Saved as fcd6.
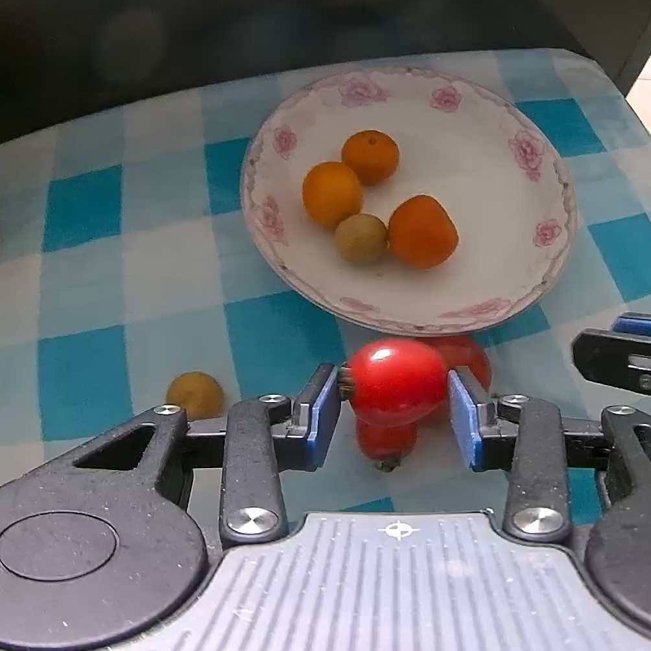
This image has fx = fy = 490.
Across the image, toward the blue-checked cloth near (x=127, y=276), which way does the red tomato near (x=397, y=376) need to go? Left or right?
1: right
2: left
2
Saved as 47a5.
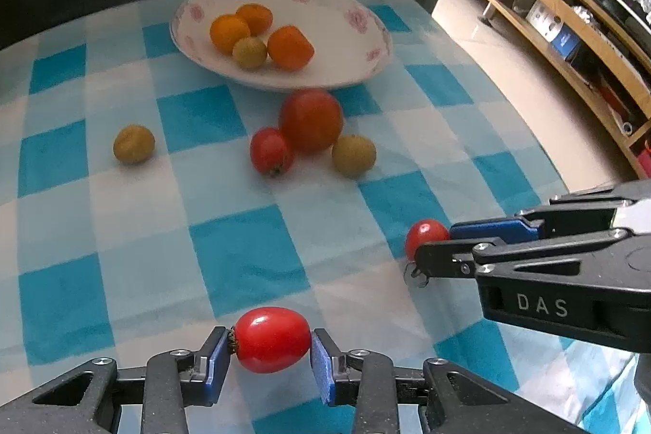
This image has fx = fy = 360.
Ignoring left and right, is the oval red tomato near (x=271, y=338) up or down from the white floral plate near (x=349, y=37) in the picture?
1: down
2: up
1
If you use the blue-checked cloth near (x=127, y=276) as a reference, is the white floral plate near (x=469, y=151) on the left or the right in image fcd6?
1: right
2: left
1
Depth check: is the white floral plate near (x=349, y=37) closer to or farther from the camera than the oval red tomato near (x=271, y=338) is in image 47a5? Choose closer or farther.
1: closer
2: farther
2
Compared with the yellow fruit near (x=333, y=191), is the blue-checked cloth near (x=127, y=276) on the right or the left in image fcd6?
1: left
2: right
1
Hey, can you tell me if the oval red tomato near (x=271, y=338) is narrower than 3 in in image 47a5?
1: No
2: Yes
2
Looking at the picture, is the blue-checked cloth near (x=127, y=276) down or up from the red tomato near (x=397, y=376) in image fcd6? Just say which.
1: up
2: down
1
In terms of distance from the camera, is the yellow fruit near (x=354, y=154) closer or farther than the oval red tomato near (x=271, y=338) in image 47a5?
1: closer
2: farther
2
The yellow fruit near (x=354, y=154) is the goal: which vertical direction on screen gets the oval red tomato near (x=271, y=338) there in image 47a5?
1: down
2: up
2
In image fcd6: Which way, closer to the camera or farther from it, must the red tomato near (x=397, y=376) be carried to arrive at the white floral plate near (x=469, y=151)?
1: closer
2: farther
2
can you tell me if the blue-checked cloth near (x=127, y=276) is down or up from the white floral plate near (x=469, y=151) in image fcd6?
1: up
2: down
2
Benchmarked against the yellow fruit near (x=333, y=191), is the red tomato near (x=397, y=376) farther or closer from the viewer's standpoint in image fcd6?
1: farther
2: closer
2
